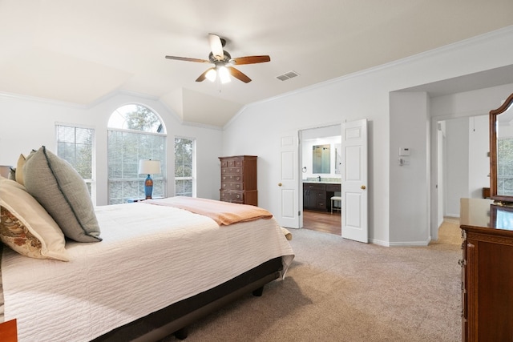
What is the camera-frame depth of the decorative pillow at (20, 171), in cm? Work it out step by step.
Opposite edges: (21, 153), (19, 183)
Actual size across the line of sight ≈ 18.6 cm
Size in the image = √((21 - 19)² + (183 - 153)²) = 30 px
Focal length ≈ 240 px
Distance from the camera = focal length · actual size / size in the image = 240 · 18.6 / 30 = 148.8 cm
